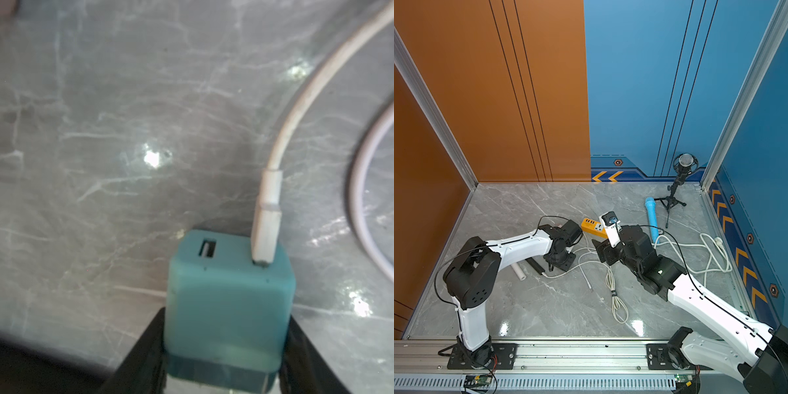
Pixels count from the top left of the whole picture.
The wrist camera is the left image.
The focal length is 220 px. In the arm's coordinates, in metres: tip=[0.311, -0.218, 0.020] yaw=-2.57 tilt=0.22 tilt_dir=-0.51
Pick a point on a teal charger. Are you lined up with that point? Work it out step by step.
Teal charger: pixel (229, 290)
Spot straight below the gripper: (224, 318)
Offset right in the image ≈ 0.004 m
Offset up in the image ≈ 0.031 m
Image right, in the arm's axes = (cos(yaw), sin(yaw)) = (cos(-2.57), sin(-2.57)) = (-0.841, -0.541)
Image up, in the arm's axes = (-sin(yaw), cos(yaw)) = (0.541, -0.841)
Move = offset right * image right + offset up * image up = 0.004 * (-0.841, -0.541) + 0.031 * (0.541, -0.841) = (0.013, -0.028) m
Goal = tip + move = (0.311, -0.218) + (0.013, -0.028) = (0.324, -0.246) m
Distance to move = sqrt(0.013^2 + (-0.028)^2) = 0.031 m
Lined up (within 0.02 m)? 0.031 >= 0.02, so no
